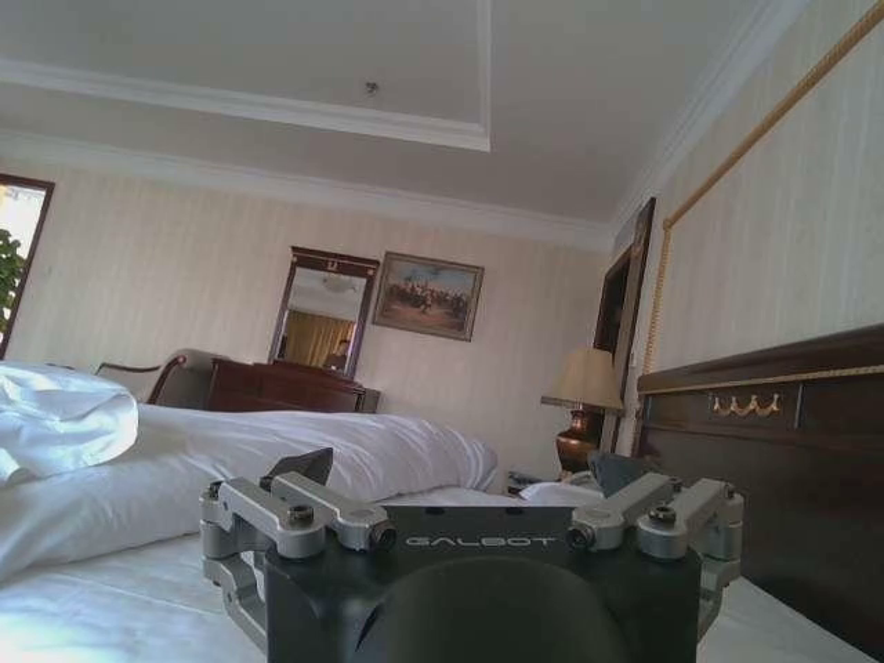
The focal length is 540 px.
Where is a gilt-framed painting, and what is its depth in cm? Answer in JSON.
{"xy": [426, 293], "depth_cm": 429.8}
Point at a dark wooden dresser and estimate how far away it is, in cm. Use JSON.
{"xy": [292, 391], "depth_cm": 382.3}
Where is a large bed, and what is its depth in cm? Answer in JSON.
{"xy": [126, 608], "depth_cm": 68.6}
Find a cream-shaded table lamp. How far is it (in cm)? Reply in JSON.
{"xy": [583, 401], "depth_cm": 269.9}
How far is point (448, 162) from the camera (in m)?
3.689
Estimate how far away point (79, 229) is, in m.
4.660
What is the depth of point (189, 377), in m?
3.829
